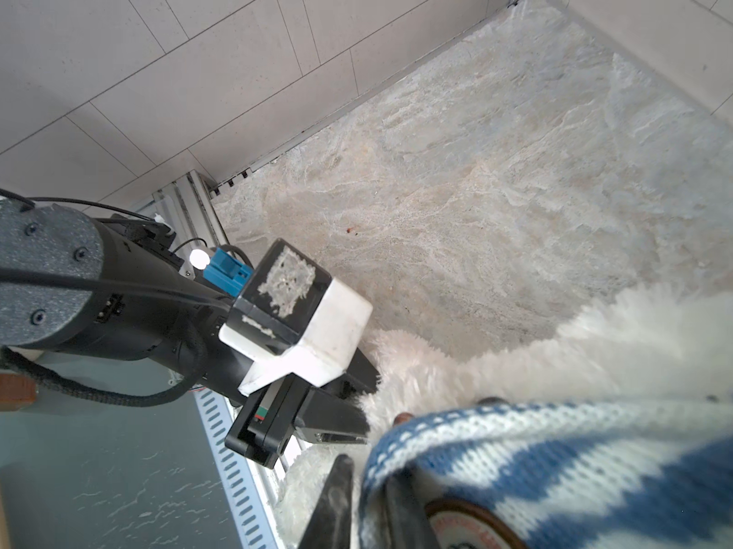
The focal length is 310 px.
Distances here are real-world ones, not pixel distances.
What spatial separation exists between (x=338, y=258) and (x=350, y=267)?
0.02 m

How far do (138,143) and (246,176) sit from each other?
166 millimetres

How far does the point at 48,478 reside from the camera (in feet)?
1.36

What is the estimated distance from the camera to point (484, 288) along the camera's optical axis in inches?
17.03

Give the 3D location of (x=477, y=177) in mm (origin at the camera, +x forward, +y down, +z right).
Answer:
(496, -140, 173)

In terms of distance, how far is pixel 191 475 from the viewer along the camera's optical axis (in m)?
0.39

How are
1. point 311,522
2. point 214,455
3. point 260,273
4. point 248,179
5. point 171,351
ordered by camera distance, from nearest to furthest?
point 311,522, point 260,273, point 171,351, point 214,455, point 248,179

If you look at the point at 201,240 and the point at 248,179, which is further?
the point at 248,179

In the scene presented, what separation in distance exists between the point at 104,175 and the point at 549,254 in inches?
27.58

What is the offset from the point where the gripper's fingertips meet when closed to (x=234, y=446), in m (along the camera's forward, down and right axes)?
(0.059, 0.025, -0.064)

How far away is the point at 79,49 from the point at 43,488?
0.56 m

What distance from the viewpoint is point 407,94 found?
1.885 feet

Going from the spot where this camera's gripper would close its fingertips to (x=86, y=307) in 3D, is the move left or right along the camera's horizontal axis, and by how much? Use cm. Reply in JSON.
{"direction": "left", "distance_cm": 10.6}

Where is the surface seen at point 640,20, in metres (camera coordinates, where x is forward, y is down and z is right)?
(0.528, -0.376, 0.435)

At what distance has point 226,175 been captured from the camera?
0.63m

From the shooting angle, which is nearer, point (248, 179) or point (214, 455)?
point (214, 455)

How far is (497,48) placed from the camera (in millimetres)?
582

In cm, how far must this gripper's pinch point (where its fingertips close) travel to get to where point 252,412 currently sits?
8.8

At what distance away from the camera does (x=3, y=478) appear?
42.4 centimetres

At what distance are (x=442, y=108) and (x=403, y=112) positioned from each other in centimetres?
6.7

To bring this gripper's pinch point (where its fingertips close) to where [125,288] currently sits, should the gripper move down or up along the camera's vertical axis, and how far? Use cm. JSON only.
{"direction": "up", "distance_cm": 5.1}

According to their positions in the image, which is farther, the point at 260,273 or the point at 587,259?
the point at 587,259

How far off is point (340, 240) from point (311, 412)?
35.2 centimetres

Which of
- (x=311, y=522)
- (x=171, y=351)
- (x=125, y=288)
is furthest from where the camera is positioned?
(x=171, y=351)

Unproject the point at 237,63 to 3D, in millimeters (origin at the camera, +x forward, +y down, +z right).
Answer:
(500, -307, -203)

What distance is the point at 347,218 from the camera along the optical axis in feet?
1.65

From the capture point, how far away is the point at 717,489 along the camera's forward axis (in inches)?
2.47
